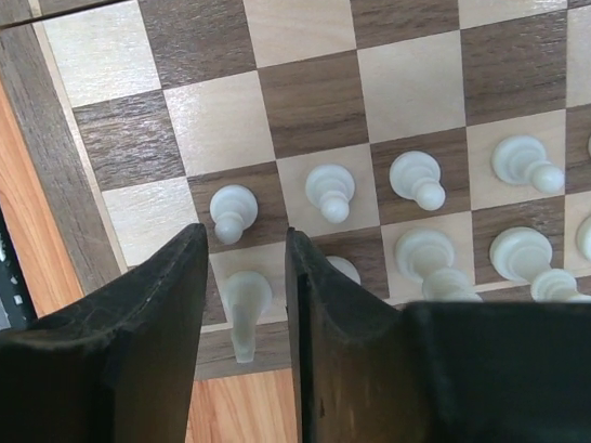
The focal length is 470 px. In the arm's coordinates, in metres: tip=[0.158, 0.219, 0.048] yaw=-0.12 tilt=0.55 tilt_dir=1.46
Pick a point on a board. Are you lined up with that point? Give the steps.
Board: pixel (444, 39)
Where the gripper would land: (245, 226)
Offset right in the picture ~ 0.061 m
Offset up in the picture ~ 0.060 m
Picture right, in the arm's axes = (cos(yaw), sin(yaw)) = (cos(-0.12), sin(-0.12)) = (0.993, -0.120)
Picture up, in the arm's axes = (-sin(yaw), cos(yaw)) = (0.120, 0.993)
Move = offset right * picture right + offset up * picture up = 0.061 * (0.993, -0.120) + 0.060 * (0.120, 0.993) = (0.068, 0.052) m
Target = tip + move = (0.158, 0.219) + (0.068, 0.052) = (0.226, 0.271) m
Distance to move = sqrt(0.068**2 + 0.052**2) = 0.086 m
Lined up (within 0.02 m)? 0.086 >= 0.02, so no
